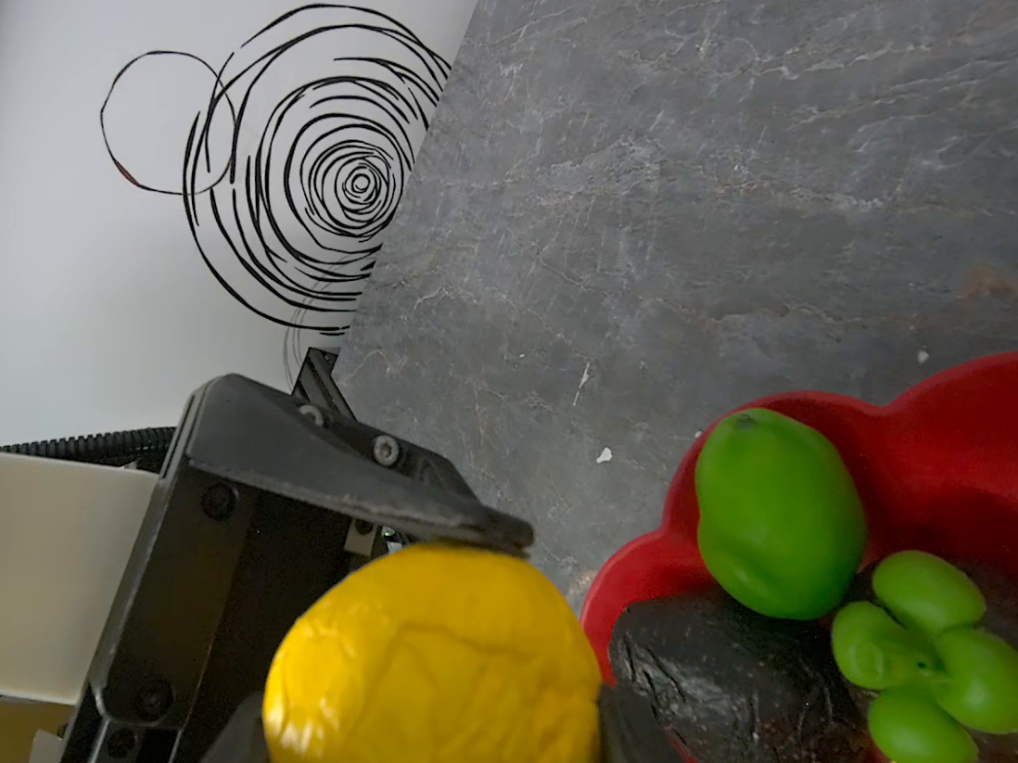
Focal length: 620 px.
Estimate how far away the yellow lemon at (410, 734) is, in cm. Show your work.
Real size: about 4.3 cm
Endpoints: (266, 734), (598, 734)
Size in pixels = 598 - 266 = 332 px
Depth = focal length * real size / size in pixels = 620 * 4.3 / 332 = 8.0 cm
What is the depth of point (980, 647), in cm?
15.3
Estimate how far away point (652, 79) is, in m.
0.371
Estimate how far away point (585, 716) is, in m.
0.083
